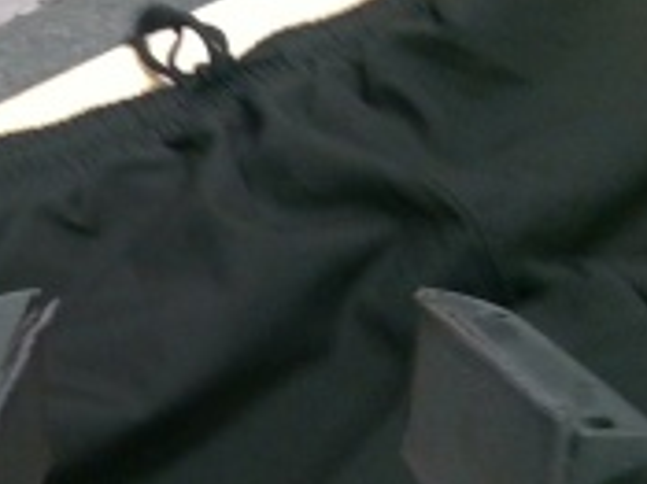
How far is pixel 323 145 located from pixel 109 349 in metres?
0.12

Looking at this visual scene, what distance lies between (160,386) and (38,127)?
0.15 m

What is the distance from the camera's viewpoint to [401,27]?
0.38 meters

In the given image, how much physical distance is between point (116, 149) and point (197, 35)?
0.07 m

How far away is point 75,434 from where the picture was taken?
0.24 m

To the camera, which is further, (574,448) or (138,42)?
(138,42)

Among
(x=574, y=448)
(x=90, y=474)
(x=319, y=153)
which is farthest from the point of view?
(x=319, y=153)

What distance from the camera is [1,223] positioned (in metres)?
0.30

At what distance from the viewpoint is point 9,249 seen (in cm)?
29.5

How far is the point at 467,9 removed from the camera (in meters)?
0.38

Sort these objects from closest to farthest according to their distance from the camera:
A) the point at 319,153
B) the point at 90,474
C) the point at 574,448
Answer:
1. the point at 574,448
2. the point at 90,474
3. the point at 319,153

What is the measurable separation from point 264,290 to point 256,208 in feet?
0.14

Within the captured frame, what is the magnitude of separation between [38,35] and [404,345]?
49.24 inches

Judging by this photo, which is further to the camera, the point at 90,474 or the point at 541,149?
the point at 541,149

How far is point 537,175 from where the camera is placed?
33.1cm

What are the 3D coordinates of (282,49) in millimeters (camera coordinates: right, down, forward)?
(-21, -90, 389)

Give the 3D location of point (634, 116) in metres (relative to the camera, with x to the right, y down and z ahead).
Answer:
(0.118, -0.048, 0.355)

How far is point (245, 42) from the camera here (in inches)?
16.57

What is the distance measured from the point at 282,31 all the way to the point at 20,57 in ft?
3.46

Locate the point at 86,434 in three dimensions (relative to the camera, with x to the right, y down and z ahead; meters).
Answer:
(-0.074, 0.061, 0.242)

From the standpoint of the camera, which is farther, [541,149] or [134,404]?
[541,149]

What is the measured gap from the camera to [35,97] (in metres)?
0.38

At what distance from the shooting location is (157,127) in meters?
0.35
